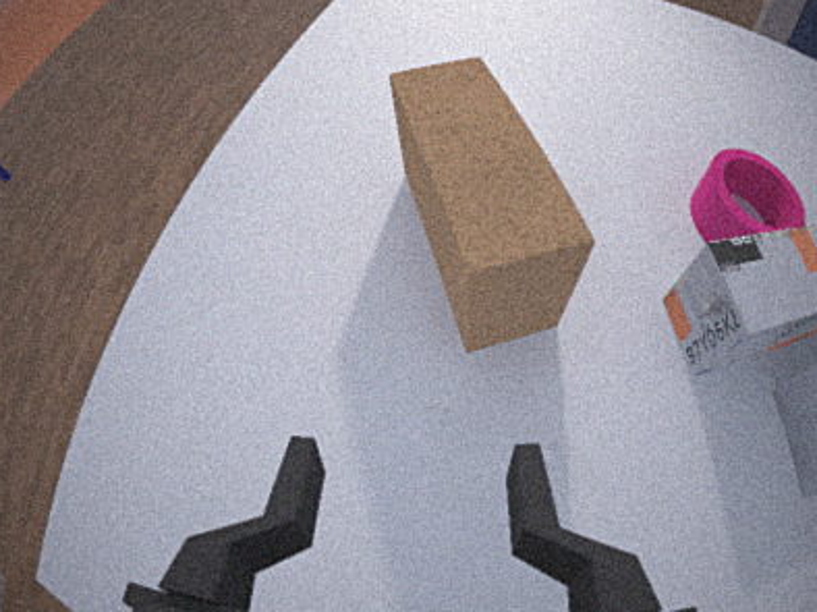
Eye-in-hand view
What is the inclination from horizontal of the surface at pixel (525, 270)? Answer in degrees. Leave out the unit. 89
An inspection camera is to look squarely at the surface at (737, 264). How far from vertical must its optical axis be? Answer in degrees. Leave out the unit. 0
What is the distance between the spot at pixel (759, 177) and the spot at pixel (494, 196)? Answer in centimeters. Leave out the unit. 29
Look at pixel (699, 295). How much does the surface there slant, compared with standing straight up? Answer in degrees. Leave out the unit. 0
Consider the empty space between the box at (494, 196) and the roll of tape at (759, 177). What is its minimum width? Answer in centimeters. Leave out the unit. 16
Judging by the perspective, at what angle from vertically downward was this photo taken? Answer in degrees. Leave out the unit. 27
